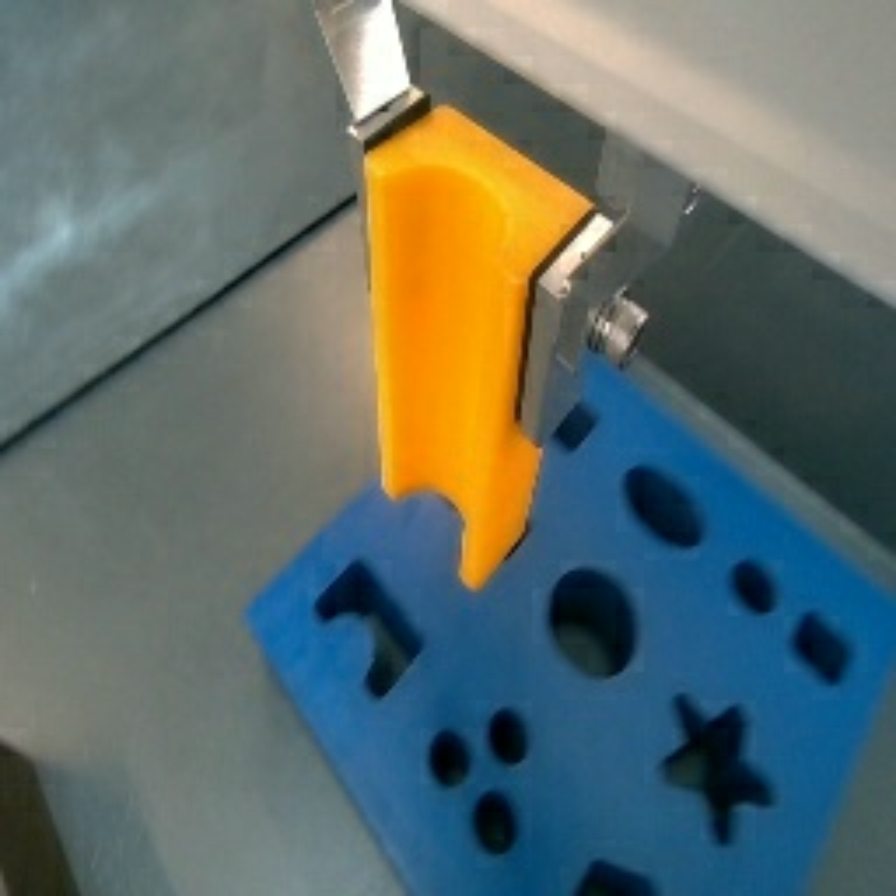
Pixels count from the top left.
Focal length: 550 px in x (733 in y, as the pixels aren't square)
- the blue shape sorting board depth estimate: 24.1 cm
